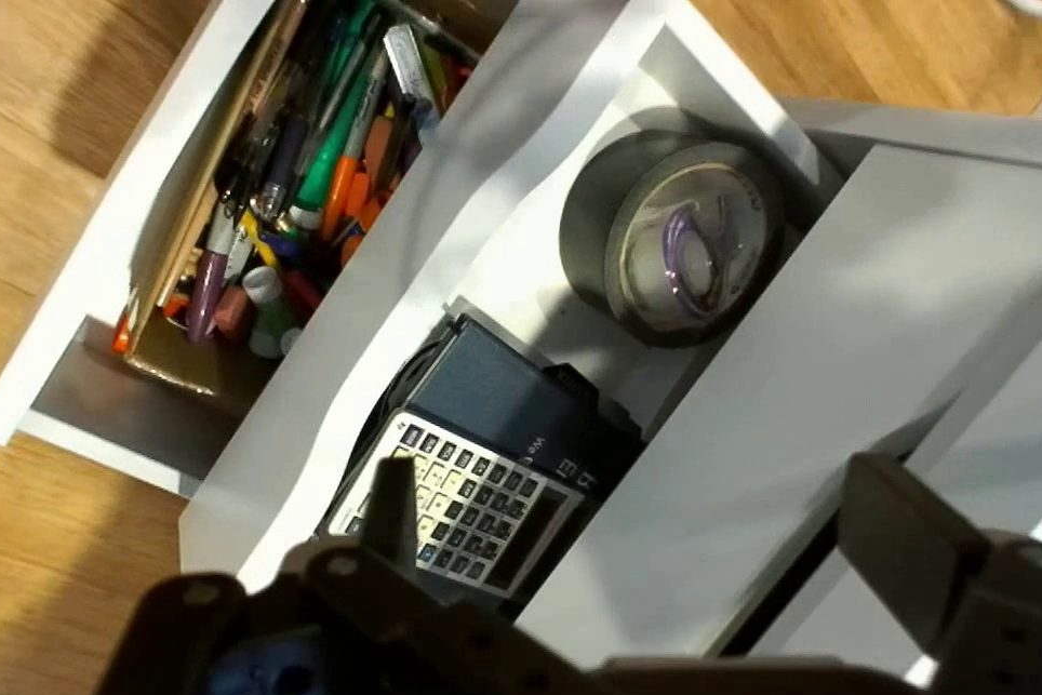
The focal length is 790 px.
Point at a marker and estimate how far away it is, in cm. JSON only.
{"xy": [347, 165], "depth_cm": 44.7}
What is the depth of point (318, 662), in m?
0.116
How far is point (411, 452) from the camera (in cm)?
37.2
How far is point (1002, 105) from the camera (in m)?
1.082
